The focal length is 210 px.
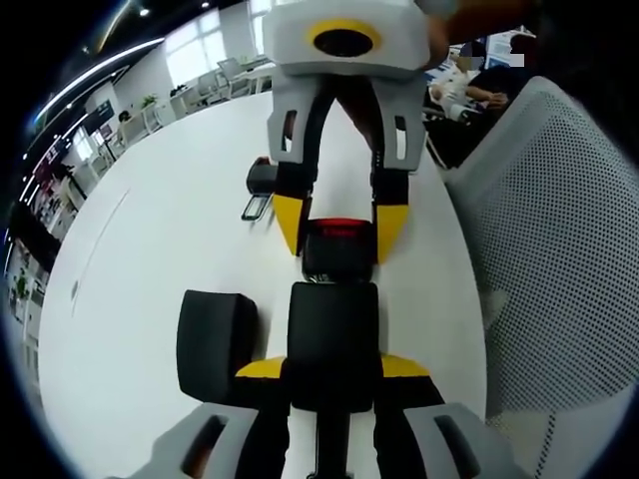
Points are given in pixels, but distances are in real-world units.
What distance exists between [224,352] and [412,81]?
0.197 meters

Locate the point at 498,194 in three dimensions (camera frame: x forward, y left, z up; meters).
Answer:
(0.151, -0.169, 0.058)

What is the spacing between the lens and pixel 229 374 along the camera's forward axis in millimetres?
102

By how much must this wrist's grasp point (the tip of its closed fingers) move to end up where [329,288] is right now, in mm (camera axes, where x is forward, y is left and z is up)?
(3, 2, 38)

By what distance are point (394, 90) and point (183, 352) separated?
0.211 m

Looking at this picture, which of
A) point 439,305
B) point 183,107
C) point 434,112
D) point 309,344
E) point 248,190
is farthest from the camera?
point 183,107

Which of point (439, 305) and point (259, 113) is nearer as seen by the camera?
point (439, 305)

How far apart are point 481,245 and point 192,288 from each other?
27.9 cm

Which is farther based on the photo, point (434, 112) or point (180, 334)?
point (434, 112)

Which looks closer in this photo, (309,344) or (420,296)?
(309,344)

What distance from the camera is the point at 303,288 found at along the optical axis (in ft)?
0.394

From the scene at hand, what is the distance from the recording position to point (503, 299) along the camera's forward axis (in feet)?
0.438

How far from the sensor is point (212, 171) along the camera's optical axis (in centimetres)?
25.0

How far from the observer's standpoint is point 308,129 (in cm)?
12.5

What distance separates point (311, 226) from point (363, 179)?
3.84 inches

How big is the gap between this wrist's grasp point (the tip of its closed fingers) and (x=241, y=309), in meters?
0.062

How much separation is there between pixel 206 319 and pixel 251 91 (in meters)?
2.121

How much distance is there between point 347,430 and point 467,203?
23.7 cm

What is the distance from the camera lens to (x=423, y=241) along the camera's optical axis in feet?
0.556

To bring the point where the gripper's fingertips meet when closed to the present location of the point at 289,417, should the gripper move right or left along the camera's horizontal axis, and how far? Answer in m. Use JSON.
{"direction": "left", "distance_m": 0.029}

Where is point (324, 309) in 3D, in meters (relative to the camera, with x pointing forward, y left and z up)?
(0.111, 0.001, -0.031)

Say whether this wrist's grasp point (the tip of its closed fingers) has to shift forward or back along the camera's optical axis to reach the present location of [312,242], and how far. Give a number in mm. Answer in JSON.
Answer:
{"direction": "forward", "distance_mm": 35}

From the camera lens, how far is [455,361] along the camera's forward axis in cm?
11.7

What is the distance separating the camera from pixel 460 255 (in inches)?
6.30

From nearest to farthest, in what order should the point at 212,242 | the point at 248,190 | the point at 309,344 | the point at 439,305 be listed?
the point at 309,344
the point at 439,305
the point at 212,242
the point at 248,190

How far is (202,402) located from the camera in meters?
0.108

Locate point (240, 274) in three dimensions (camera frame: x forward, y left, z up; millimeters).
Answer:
(163, 72, -18)
